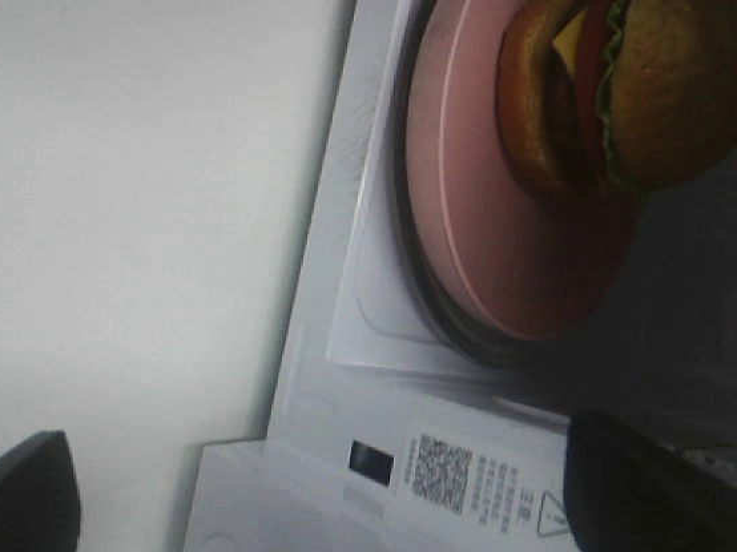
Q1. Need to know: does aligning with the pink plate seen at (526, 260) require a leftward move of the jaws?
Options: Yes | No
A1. No

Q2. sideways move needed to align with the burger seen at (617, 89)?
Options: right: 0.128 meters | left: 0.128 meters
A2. right: 0.128 meters

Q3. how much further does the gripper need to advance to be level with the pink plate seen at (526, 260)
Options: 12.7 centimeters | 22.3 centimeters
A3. 22.3 centimeters

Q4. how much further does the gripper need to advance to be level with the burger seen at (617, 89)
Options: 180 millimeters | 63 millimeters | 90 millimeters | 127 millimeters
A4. 180 millimeters

